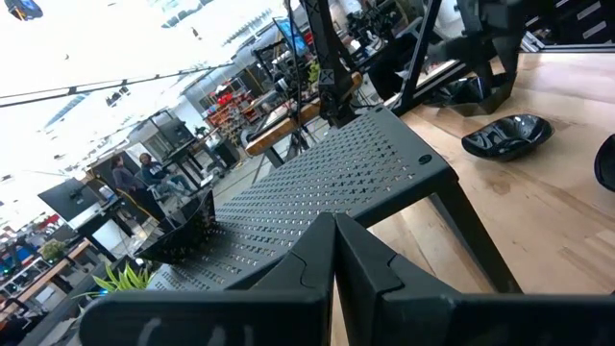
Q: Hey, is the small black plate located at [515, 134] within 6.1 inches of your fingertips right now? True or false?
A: False.
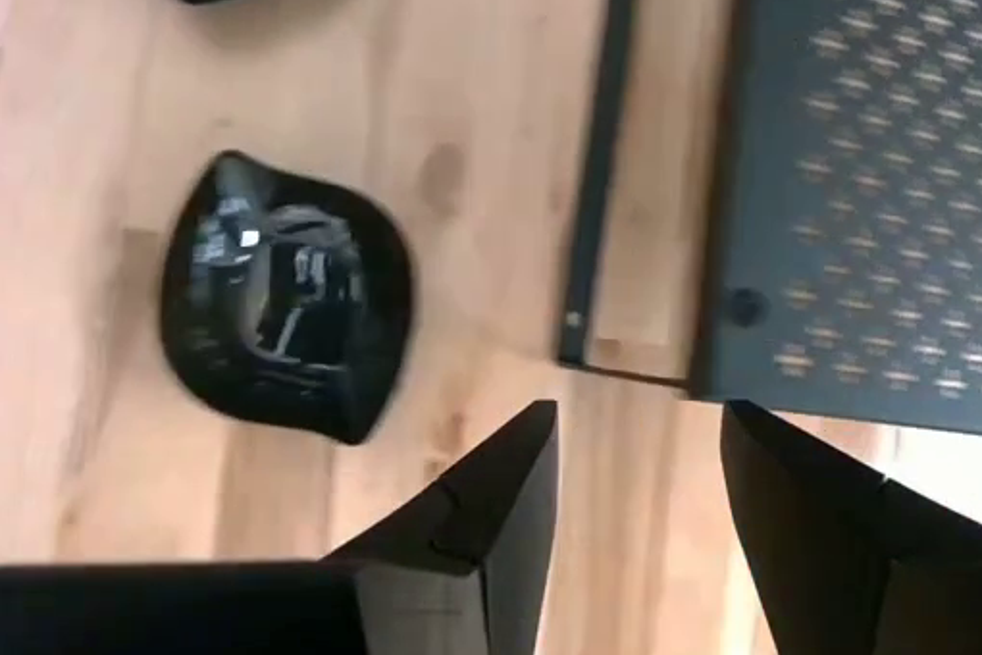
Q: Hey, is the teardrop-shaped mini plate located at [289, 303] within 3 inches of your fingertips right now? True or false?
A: False.
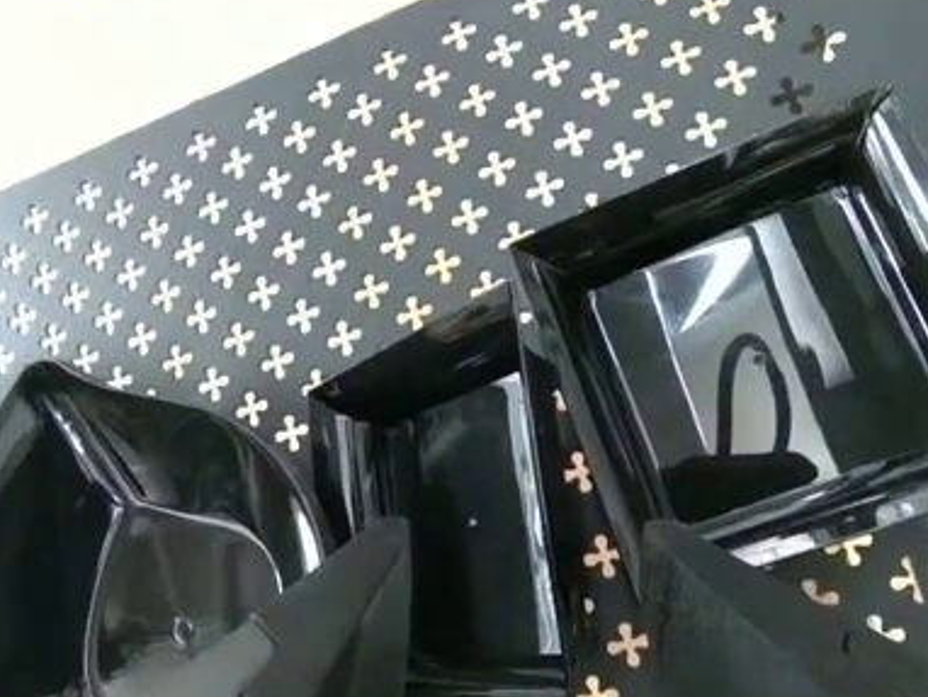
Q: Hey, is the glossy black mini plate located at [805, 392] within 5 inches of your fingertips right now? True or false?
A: True.
